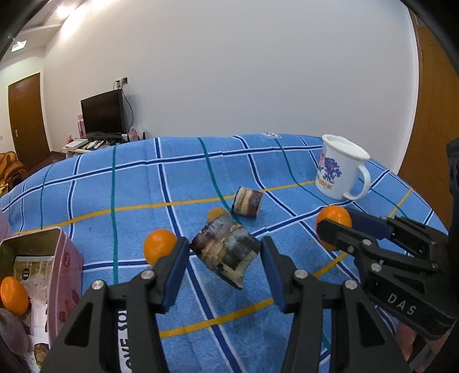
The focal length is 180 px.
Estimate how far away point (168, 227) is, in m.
0.199
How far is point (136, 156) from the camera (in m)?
0.252
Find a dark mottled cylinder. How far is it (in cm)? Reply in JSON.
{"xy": [223, 245], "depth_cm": 10.4}
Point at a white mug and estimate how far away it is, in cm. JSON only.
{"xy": [341, 159], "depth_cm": 23.0}
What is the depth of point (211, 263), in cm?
10.5
